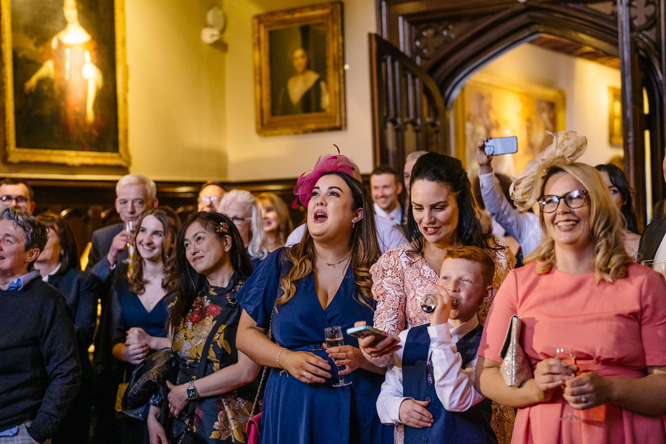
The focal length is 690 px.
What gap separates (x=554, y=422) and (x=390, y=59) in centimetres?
483

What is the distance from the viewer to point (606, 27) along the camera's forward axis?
20.3ft

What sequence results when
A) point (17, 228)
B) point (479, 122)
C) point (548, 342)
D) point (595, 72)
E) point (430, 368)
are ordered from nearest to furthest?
point (548, 342) → point (430, 368) → point (17, 228) → point (479, 122) → point (595, 72)

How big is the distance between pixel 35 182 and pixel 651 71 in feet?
17.9

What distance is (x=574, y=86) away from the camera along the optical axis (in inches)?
470

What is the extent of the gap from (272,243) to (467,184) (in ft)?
8.63

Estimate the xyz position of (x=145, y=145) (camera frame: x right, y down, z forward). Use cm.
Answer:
(-192, -79, 704)

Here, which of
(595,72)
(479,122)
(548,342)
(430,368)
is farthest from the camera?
(595,72)

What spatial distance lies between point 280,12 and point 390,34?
1297mm

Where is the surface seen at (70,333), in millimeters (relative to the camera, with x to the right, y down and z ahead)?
(-1212, 515, 3196)

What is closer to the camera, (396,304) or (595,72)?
(396,304)

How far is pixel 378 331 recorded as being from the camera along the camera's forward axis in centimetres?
204

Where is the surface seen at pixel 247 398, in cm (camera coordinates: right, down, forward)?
(-39, 80, 313)

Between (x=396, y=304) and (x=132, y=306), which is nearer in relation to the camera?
(x=396, y=304)

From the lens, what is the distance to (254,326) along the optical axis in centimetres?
276

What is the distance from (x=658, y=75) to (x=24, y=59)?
5477 millimetres

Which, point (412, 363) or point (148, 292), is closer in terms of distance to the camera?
point (412, 363)

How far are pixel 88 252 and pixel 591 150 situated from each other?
9232 mm

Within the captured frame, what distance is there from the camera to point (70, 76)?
250 inches

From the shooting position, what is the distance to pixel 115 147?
671 centimetres

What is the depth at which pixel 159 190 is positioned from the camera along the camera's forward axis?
709 centimetres

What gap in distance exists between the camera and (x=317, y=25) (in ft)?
23.9

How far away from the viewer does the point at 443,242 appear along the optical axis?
2344 millimetres
